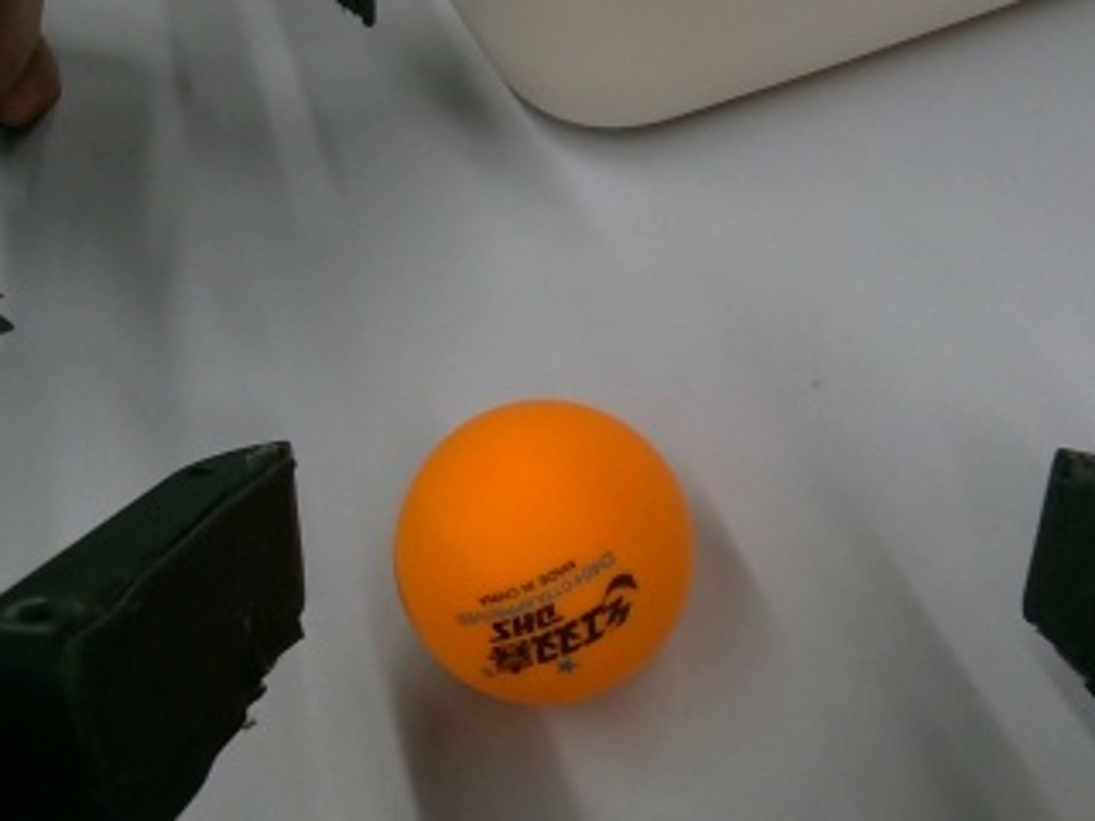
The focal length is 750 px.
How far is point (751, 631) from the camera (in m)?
0.12
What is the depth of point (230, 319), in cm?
15.6
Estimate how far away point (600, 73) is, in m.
0.15
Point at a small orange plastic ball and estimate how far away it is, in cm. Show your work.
Location: (542, 552)
Endpoints: (544, 401), (544, 702)
Size in pixels = 702 - 401 = 301 px
Actual size ≈ 3.7 cm
Distance = focal length * actual size / size in pixels = 750 * 3.7 / 301 = 9.2 cm
